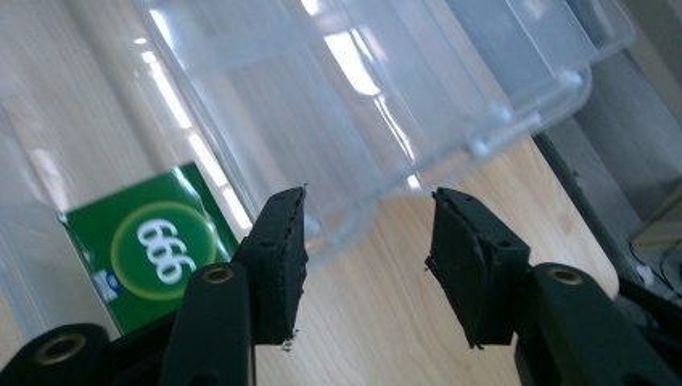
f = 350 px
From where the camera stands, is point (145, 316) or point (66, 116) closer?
point (145, 316)
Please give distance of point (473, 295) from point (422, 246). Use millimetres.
266
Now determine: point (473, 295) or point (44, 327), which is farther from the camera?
point (44, 327)
